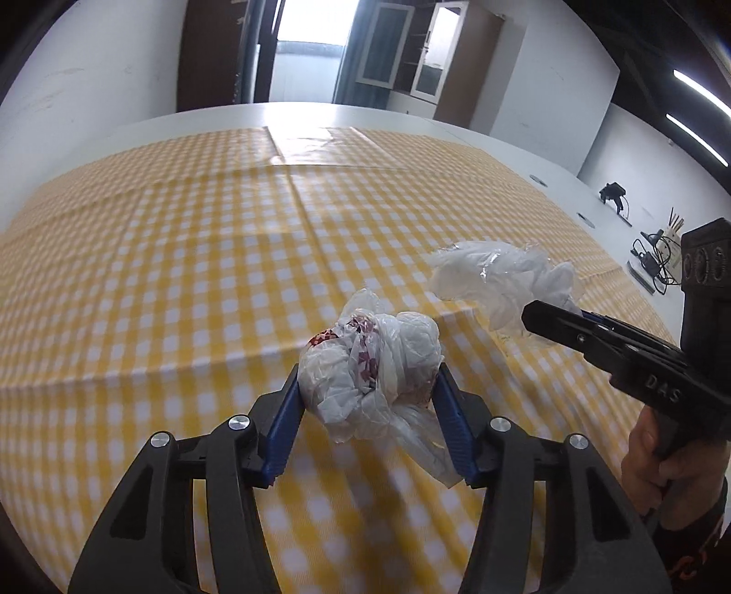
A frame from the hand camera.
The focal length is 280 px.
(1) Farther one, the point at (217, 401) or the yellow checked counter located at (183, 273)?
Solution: the yellow checked counter located at (183, 273)
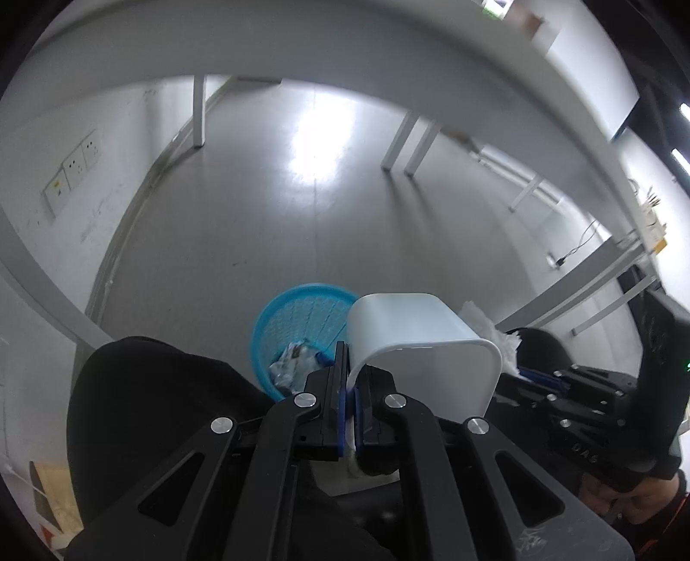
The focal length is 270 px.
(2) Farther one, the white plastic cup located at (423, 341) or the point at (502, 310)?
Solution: the point at (502, 310)
